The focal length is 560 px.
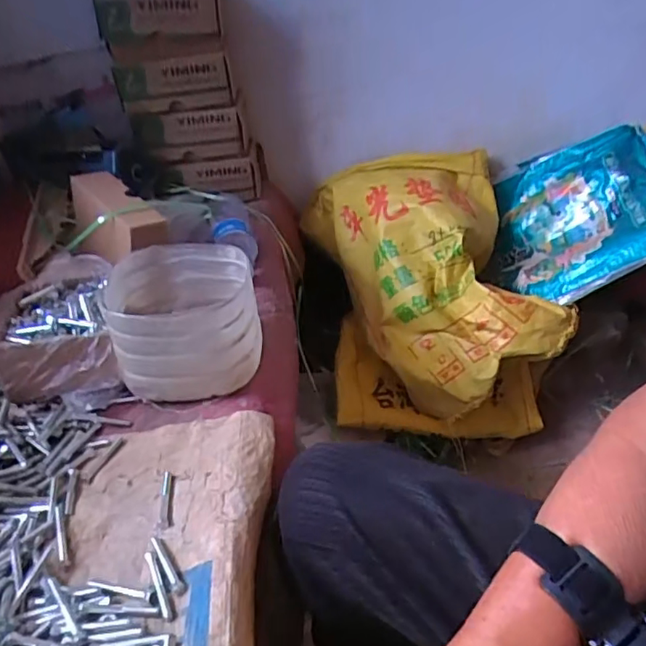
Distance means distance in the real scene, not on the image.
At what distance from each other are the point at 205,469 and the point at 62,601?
151 mm

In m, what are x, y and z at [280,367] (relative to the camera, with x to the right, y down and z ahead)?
(-0.050, 0.053, 0.661)

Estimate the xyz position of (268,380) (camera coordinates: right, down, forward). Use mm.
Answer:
(-62, 65, 631)

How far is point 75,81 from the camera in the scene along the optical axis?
3.300ft

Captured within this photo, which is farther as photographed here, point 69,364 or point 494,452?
point 494,452

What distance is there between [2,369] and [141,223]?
23.5cm

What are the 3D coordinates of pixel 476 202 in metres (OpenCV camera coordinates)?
(0.294, -0.230, 1.073)

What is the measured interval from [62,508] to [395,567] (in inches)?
11.57

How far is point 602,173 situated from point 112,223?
810 mm

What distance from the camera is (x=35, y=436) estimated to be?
0.561 m

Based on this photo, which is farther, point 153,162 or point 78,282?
point 153,162

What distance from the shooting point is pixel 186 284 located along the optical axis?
666mm

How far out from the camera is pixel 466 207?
1.012 meters

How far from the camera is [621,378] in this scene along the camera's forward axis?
1.142 m

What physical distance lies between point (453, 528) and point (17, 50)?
3.394 ft

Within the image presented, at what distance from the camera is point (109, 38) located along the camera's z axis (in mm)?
864

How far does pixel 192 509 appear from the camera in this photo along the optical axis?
48.8 centimetres

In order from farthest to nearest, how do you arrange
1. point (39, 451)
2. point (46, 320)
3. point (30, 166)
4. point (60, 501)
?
1. point (30, 166)
2. point (46, 320)
3. point (39, 451)
4. point (60, 501)

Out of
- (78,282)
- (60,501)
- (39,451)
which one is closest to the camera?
(60,501)

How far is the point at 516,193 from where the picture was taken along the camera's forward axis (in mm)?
1087

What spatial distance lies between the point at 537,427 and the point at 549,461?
68 mm

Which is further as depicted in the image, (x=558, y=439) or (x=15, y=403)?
(x=558, y=439)

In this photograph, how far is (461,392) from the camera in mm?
934
